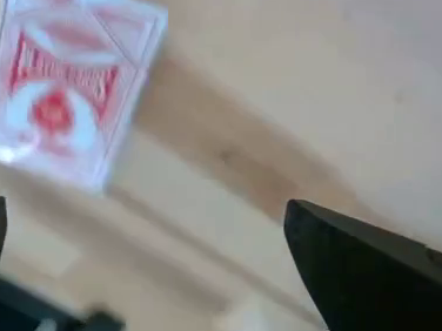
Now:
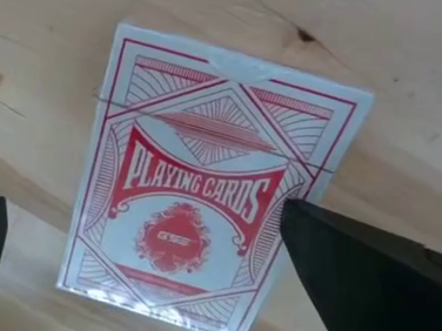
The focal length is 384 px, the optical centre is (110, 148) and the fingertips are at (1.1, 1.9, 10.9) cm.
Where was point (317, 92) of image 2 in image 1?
[133, 9]
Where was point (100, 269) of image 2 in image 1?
[4, 136]
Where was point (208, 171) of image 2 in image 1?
[71, 65]
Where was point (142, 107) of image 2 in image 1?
[26, 16]
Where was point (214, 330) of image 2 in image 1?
[81, 181]
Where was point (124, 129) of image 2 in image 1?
[15, 33]
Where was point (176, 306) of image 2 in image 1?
[56, 164]
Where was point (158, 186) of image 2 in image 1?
[39, 74]
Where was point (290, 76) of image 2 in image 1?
out of view
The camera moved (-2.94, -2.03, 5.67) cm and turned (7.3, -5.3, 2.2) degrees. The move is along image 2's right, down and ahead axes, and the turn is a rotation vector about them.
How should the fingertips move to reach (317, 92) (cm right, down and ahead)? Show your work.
In image 1: (133, 9)
Lens distortion: small
With the camera's turn undone = (133, 9) rotated by (-7.3, 5.3, -2.2) degrees = (163, 60)
Parallax in x = 163 − 317 = -154 px
Pixels from centre = 163 − 110 = 53 px
Depth = (focal length × move right − pixels from centre × move ahead) / parallax = (384 × (-2.94) − 53 × 5.67) / (-154) = (-1128.96 − 300.51) / (-154) = -1429.47 / (-154) = 9.3 cm
Right of the camera = (x − centre x) × depth / focal length = (317 − 110) × 9.3 / 384 = 5.0 cm
Down from the camera = (y − centre y) × depth / focal length = (92 − 148) × 9.3 / 384 = -1.4 cm
From the fingertips = (right, down, depth) − fingertips = (5.0, -1.4, 9.3) − (1.1, 1.9, 10.9) = (3.9, -3.3, -1.6) cm
Is that point where the fingertips would close? no
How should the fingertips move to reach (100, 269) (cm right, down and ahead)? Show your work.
In image 1: (4, 136)
Lens distortion: small
With the camera's turn undone = (4, 136) rotated by (-7.3, 5.3, -2.2) degrees = (42, 188)
Parallax in y = 188 − 269 = -81 px
Pixels from centre = 188 − 148 = 40 px
Depth = (focal length × move down − pixels from centre × move ahead) / parallax = (384 × (-2.03) − 40 × 5.67) / (-81) = (-779.52 − 226.8) / (-81) = -1006.32 / (-81) = 12.4 cm
Right of the camera = (x − centre x) × depth / focal length = (100 − 110) × 12.4 / 384 = -0.3 cm
Down from the camera = (y − centre y) × depth / focal length = (269 − 148) × 12.4 / 384 = 3.9 cm
From the fingertips = (right, down, depth) − fingertips = (-0.3, 3.9, 12.4) − (1.1, 1.9, 10.9) = (-1.4, 2.0, 1.5) cm
Is that point where the fingertips would close? no
